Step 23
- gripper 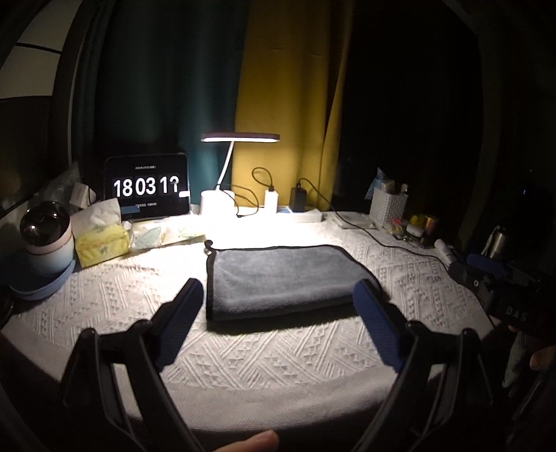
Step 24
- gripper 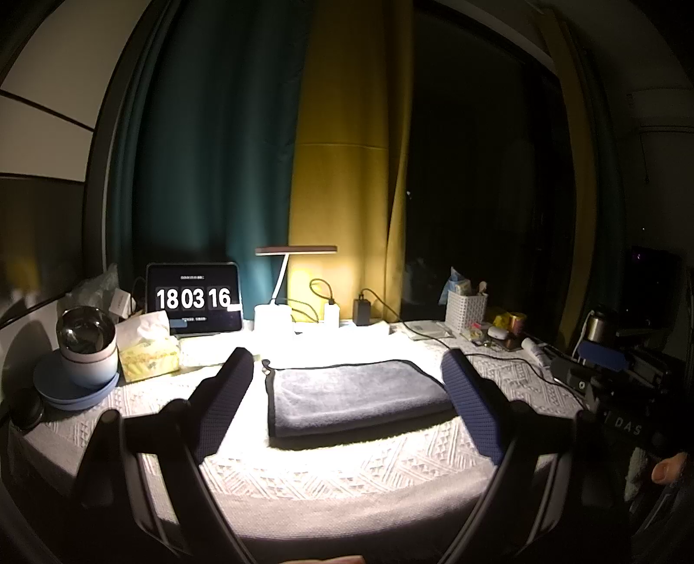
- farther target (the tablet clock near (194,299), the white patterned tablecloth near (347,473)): The tablet clock.
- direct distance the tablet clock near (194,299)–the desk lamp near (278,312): 21 cm.
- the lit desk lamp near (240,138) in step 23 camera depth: 38 cm.
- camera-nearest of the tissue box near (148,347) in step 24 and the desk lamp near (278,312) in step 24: The tissue box.
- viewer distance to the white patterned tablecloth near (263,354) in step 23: 23 cm.
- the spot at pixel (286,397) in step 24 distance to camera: 39 cm.
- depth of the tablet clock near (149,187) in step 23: 49 cm.
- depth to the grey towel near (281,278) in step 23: 37 cm.
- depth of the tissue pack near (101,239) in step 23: 31 cm.
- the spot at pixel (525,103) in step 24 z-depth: 84 cm.
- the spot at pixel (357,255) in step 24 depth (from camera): 70 cm.
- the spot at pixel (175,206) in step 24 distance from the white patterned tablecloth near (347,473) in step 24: 70 cm.
